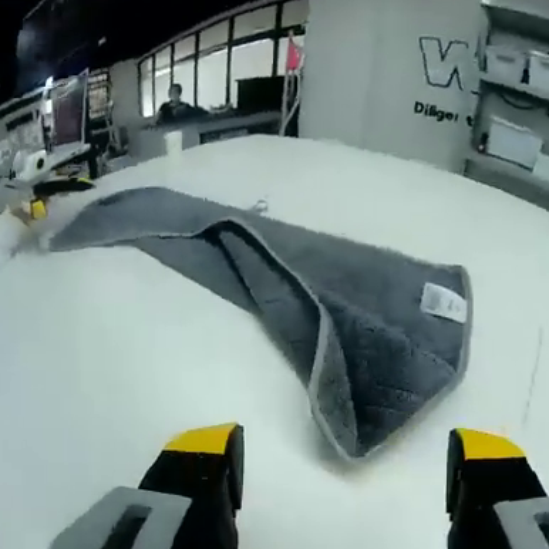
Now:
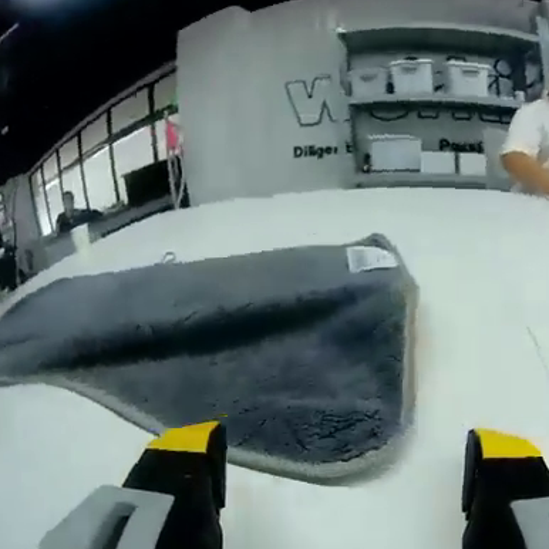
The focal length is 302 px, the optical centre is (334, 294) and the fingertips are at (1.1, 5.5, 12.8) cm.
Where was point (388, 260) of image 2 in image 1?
[459, 313]
